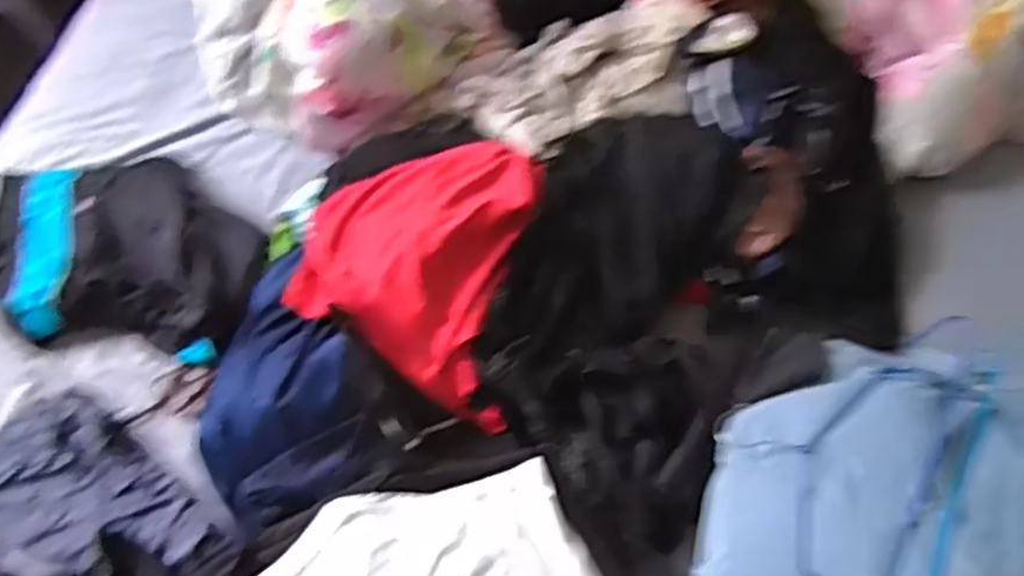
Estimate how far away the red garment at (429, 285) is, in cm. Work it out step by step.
Edges: (486, 139), (486, 433)
Physical size ~ 35.4 cm
Apparent size = 433 - 139 = 294 px
Focal length ~ 810 px
Depth = focal length * physical size / apparent size = 810 * 35.4 / 294 = 97.5 cm
